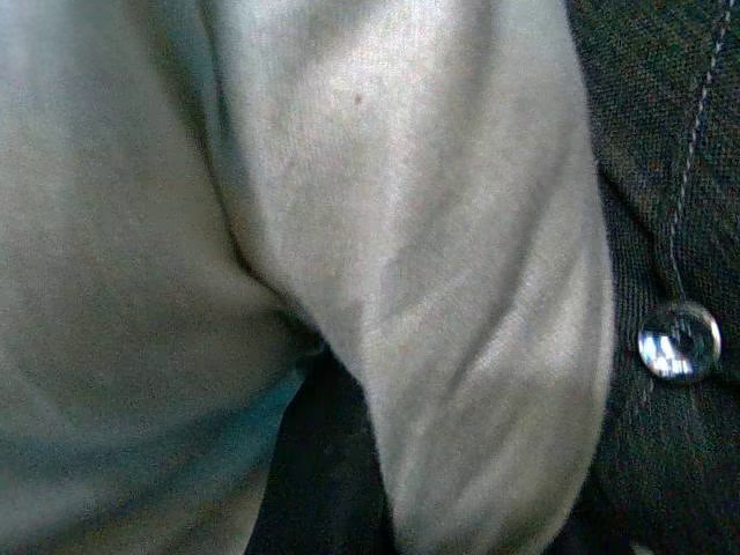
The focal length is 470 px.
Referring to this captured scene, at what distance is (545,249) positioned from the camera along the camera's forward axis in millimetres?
61

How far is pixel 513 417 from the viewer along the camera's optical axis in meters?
0.059

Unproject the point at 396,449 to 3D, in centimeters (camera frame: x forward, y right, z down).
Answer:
(5.9, 0.3, 2.2)

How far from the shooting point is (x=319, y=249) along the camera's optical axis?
0.193 feet

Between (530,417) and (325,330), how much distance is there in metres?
0.028

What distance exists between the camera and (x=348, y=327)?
0.196ft

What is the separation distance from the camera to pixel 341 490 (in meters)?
0.056

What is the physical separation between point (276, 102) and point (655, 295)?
0.202ft

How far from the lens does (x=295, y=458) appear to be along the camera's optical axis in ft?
0.197

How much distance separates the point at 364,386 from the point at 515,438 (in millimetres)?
20

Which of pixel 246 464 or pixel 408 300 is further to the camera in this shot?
pixel 246 464

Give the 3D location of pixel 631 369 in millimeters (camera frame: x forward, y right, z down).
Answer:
(74, 41, 15)

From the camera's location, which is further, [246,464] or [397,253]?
[246,464]

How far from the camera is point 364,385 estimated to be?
60 mm

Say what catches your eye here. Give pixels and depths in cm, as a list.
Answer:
- dark headboard [671,174]: 6.8 cm

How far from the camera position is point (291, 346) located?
7.1 cm

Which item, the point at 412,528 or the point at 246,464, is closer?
the point at 412,528

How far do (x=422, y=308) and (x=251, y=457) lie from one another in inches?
1.69
